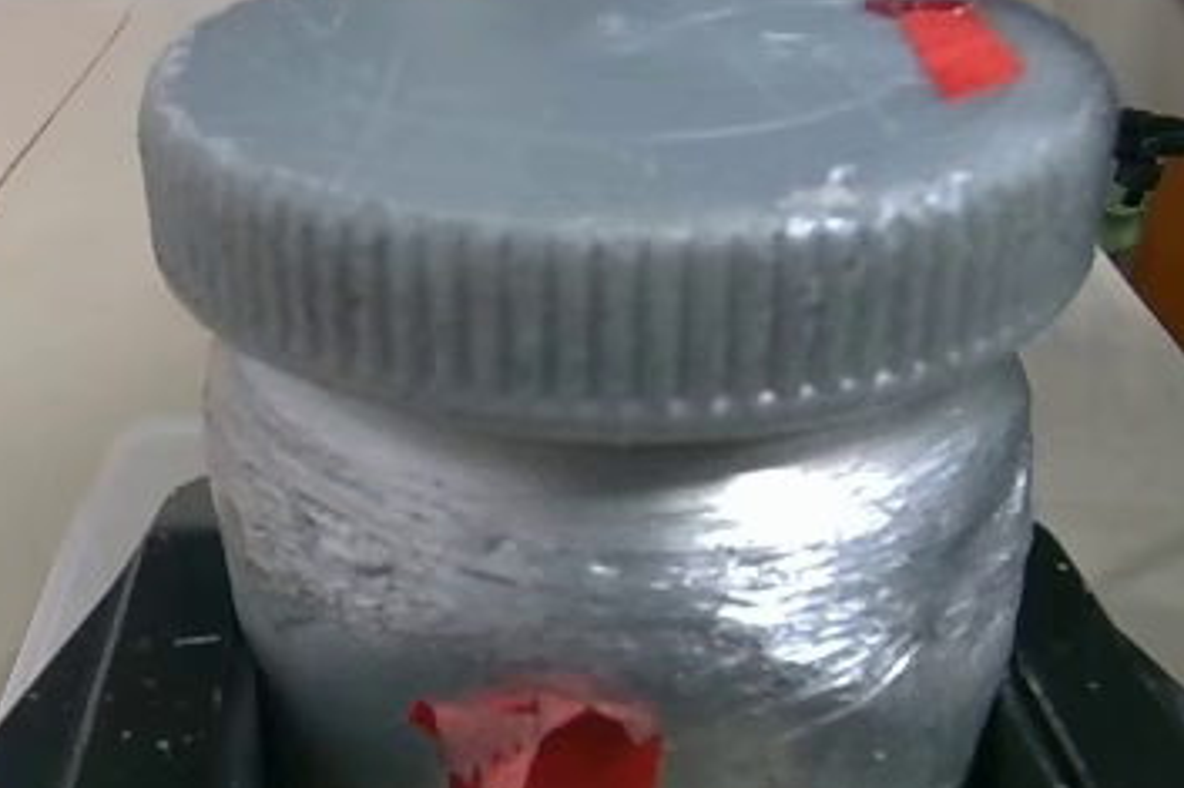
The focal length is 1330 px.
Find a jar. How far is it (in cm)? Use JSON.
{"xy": [709, 538], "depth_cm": 5.6}
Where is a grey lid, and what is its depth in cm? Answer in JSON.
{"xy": [538, 189], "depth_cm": 5.3}
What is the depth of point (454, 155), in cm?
5.6
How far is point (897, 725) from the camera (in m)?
0.062
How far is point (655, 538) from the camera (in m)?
0.056
